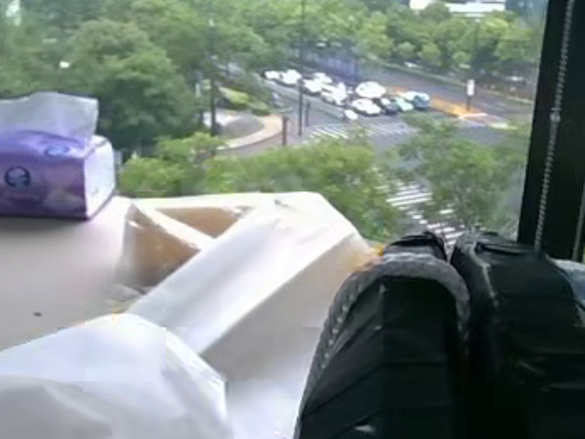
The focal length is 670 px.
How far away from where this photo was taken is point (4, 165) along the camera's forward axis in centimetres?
64.1

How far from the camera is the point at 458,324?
71 millimetres

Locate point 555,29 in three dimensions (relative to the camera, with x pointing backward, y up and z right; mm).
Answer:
(-565, 168, 231)

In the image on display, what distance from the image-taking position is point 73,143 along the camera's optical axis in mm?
683

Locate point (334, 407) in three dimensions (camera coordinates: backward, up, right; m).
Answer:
(-0.063, -0.017, 0.004)

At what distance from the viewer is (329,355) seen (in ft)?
0.241

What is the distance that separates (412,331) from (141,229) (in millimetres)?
452

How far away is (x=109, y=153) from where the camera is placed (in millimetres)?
703

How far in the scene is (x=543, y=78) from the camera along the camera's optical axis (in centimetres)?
59.9

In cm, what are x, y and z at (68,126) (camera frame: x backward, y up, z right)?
(-71.7, 9.7, -22.8)

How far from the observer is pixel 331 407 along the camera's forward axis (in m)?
0.064

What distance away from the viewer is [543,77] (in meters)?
0.598

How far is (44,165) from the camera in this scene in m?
0.639
